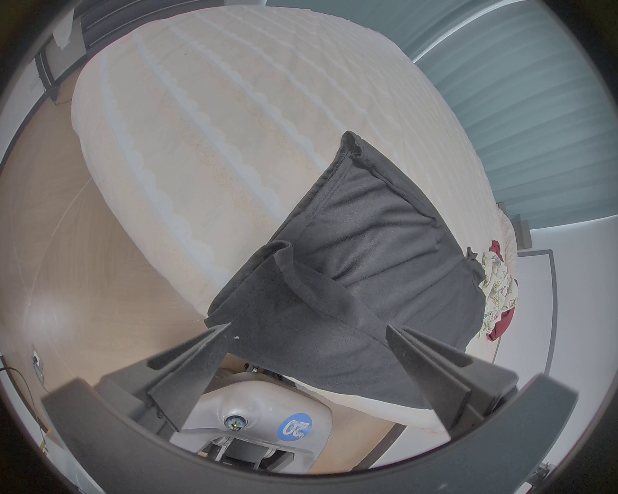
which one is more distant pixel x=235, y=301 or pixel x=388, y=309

Pixel x=388, y=309.

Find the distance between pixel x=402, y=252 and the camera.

Estimated at 0.213 m.

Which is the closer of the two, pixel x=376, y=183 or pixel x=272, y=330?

Pixel x=272, y=330 is closest.

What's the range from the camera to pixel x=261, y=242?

Estimated at 0.146 m.

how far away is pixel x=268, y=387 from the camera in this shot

Roughly 0.315 m.

